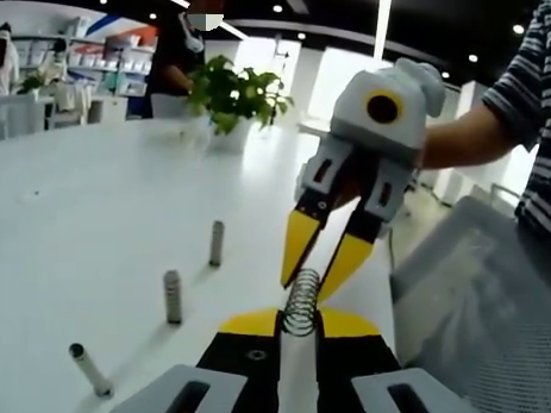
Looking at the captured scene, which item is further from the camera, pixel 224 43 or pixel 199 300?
pixel 224 43

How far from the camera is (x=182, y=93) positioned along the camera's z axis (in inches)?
50.01

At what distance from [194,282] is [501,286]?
13.34 inches

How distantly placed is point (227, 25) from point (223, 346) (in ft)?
19.42

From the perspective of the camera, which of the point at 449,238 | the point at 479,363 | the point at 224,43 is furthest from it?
the point at 224,43

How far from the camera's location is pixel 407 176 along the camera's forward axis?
0.18 metres

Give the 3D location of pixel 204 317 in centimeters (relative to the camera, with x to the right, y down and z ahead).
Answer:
(-7.1, 10.6, 22.0)

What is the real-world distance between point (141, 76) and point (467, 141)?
5.12 metres

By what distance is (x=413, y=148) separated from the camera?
0.17m

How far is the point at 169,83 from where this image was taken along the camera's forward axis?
47.81 inches

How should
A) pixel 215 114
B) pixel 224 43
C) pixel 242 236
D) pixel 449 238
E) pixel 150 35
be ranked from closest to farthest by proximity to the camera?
pixel 449 238 < pixel 242 236 < pixel 215 114 < pixel 150 35 < pixel 224 43

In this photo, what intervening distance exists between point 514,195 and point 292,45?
4706mm

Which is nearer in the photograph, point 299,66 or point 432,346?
point 432,346

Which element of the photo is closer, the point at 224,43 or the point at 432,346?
the point at 432,346

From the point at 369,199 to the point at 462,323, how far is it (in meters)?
0.20

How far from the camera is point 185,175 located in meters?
0.55

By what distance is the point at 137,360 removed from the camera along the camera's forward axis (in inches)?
6.06

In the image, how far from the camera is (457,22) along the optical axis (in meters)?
2.09

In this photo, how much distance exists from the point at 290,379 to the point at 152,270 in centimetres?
18.5

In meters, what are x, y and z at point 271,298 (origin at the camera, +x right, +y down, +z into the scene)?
(-0.006, 0.101, 0.264)

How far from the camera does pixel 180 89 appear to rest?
4.102ft

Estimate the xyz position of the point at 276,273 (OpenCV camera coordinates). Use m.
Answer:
(0.000, 0.083, 0.308)

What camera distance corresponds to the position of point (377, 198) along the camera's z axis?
17.3 cm
